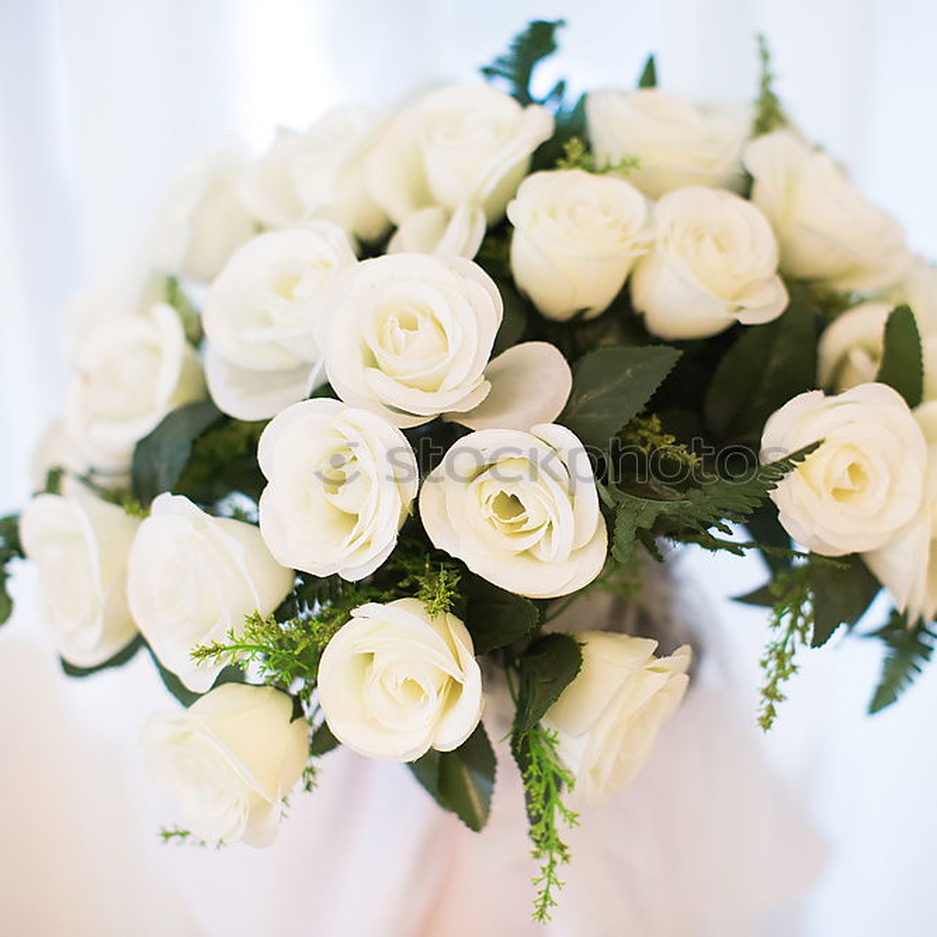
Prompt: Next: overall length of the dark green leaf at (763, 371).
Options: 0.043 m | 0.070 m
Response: 0.070 m

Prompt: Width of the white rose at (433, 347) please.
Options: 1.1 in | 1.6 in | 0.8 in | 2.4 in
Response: 2.4 in

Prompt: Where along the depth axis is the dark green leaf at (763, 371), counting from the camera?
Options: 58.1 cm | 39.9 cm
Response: 39.9 cm

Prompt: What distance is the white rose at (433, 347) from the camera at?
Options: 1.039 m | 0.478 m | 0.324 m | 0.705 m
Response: 0.324 m

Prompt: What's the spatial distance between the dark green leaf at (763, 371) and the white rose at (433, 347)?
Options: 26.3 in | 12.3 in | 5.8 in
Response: 5.8 in

